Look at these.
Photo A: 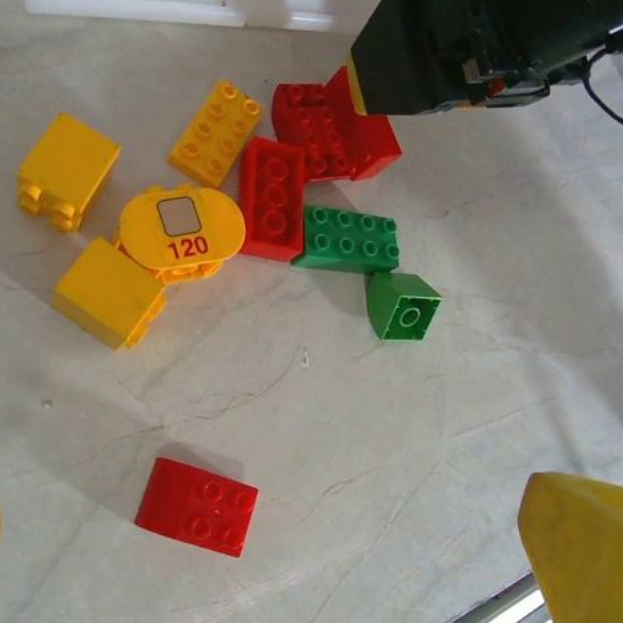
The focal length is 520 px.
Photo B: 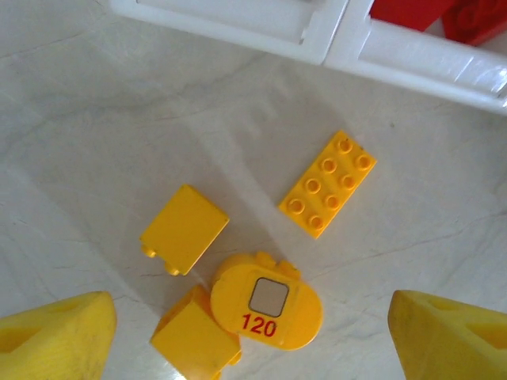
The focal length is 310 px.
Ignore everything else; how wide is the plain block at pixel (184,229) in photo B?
3.9 centimeters or so.
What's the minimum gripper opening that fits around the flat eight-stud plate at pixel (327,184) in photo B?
Somewhere near 3.2 centimeters.
